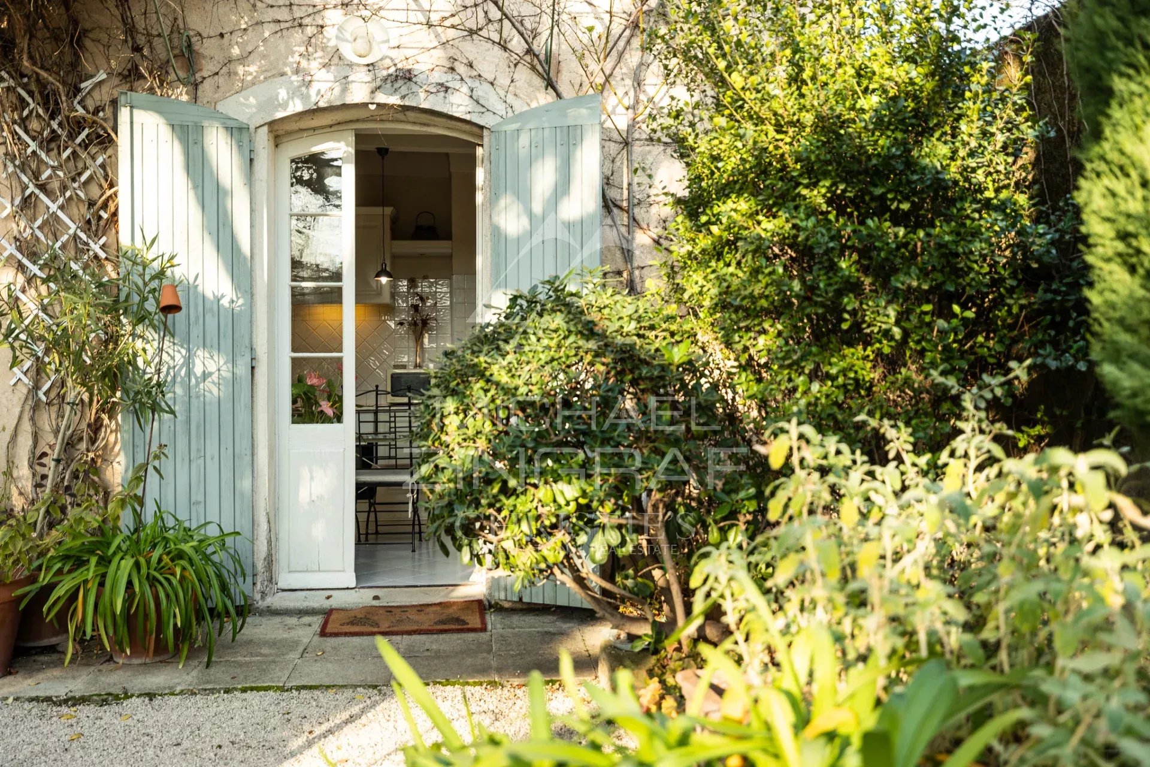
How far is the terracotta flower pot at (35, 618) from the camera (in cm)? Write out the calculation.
Opposite edges: (52, 583), (40, 646)
Real size ≈ 28.0 cm
Size in pixels = sqrt((52 - 40)^2 + (646 - 583)^2) = 64 px
Focal length ≈ 900 px
Distance = focal length * real size / size in pixels = 900 * 28.0 / 64 = 393.8 cm
